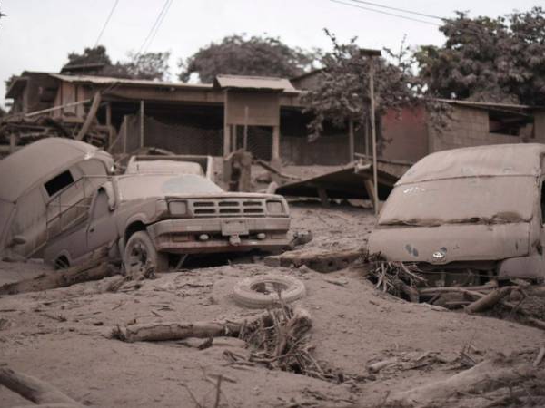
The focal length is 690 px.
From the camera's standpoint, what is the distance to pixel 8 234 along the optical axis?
531 inches

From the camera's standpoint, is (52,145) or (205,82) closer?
(52,145)

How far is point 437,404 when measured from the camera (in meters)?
4.27

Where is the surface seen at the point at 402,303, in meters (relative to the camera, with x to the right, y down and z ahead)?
(1.38, 1.05, 7.31)

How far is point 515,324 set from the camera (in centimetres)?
676

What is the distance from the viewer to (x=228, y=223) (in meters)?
9.11

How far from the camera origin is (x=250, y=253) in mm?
9878

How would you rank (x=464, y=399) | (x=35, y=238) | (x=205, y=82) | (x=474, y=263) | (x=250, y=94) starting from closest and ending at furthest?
(x=464, y=399) → (x=474, y=263) → (x=35, y=238) → (x=250, y=94) → (x=205, y=82)

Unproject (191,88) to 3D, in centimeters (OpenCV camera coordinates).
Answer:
(-299, -427, 2551)

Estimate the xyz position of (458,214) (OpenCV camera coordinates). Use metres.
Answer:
(2.14, 0.12, 7.96)

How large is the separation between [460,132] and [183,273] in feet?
68.1

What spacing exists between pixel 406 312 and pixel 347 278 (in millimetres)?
1208

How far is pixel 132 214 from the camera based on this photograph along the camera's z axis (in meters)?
9.61

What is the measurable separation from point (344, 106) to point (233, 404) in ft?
61.9

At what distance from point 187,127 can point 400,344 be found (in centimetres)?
2119

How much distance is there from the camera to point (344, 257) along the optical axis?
8.69m

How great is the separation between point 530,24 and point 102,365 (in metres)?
31.2

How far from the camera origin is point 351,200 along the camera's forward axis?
20.8 metres

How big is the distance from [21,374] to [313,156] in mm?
23622

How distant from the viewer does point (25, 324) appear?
630 centimetres

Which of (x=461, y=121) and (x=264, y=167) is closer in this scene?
(x=264, y=167)

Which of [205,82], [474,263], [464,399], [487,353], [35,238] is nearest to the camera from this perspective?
[464,399]

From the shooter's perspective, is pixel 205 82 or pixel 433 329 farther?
pixel 205 82
